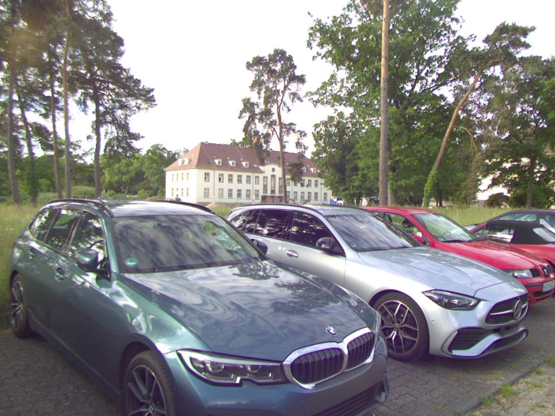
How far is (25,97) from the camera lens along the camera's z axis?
4160 centimetres

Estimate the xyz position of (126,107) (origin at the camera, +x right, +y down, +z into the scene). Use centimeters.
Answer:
(-1628, -1044, 4743)

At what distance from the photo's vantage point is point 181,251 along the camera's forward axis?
4.85 meters

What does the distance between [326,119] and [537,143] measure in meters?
37.2

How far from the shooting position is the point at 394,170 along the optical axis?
1986 inches

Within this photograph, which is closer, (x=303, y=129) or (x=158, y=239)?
(x=158, y=239)

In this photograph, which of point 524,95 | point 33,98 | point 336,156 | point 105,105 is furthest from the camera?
point 336,156

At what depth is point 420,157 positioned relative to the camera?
5017 centimetres

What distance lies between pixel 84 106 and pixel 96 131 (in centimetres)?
388

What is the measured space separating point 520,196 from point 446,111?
19.1m

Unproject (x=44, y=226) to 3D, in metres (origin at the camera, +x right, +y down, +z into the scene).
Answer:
(-2.44, 0.19, 4.60)

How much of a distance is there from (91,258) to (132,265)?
197 centimetres

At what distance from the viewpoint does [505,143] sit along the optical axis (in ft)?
148

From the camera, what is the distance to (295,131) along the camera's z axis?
59450 millimetres

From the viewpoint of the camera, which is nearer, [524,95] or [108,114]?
[108,114]

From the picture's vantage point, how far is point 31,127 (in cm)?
4673

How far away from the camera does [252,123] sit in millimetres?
59463

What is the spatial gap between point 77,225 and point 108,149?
152 feet

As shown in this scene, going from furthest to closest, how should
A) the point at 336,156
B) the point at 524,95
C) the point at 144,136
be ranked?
1. the point at 336,156
2. the point at 524,95
3. the point at 144,136

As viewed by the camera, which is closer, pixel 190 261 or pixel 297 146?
pixel 190 261

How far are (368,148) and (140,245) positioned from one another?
1850 inches

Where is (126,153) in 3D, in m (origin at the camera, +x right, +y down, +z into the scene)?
(-15.78, -5.55, 46.04)

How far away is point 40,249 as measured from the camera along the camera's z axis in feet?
14.2
